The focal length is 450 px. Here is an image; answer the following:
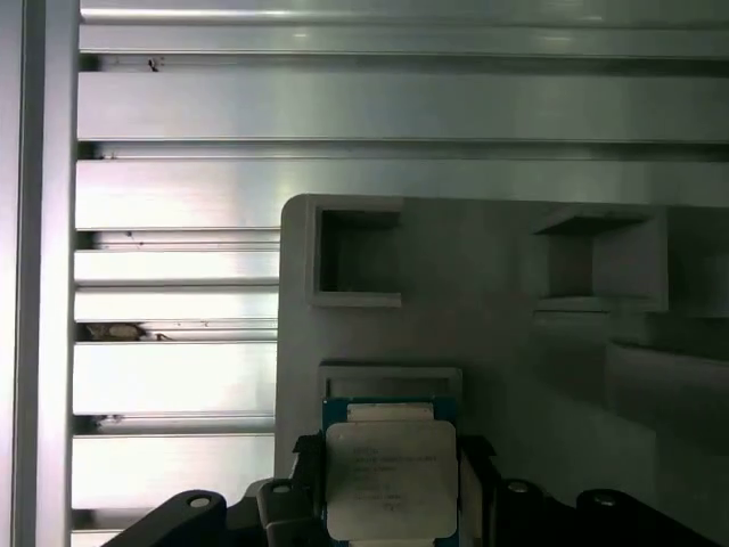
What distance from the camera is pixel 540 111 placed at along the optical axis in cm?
20.2

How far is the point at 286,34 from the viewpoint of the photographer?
7.87 inches

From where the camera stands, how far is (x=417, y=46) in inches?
7.94

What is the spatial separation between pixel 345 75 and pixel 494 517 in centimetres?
17.9

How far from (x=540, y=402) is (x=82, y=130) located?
9.09 inches

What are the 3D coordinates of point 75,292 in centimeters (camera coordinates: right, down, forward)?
(-12.5, 0.6, 19.4)

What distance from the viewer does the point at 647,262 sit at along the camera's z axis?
0.520 ft

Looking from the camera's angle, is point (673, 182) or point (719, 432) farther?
point (673, 182)

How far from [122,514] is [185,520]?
0.428 ft

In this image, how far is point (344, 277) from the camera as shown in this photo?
19.0cm

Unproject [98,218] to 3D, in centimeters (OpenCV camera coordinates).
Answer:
(-11.6, -2.6, 19.4)

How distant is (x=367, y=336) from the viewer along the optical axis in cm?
18.9

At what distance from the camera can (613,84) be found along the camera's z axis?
0.203 meters

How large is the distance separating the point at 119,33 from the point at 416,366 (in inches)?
7.71

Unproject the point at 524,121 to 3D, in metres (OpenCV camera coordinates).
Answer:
(0.072, -0.071, 0.202)

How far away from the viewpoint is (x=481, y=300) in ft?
0.627

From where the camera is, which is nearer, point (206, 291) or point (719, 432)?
point (719, 432)

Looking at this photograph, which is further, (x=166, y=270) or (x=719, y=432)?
(x=166, y=270)

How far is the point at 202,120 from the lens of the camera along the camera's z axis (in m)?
0.197

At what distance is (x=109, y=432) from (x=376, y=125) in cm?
17.6

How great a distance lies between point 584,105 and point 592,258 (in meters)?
0.071
